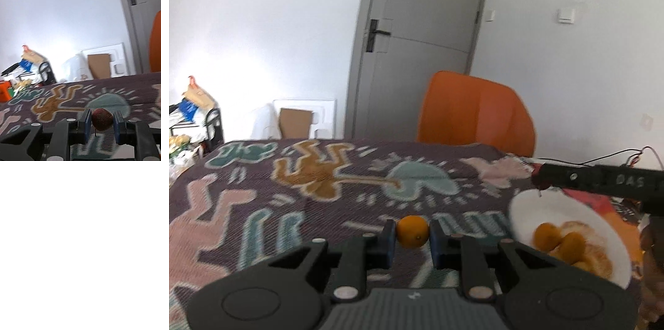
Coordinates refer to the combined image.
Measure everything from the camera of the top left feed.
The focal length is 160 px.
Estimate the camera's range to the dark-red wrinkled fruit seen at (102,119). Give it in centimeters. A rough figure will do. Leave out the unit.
13
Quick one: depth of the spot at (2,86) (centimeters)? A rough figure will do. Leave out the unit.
235
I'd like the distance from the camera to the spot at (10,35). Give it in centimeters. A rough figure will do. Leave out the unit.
207
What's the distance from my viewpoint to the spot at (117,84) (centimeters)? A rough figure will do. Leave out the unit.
43
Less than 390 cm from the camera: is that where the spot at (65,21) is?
Yes.
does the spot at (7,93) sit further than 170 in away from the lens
No.
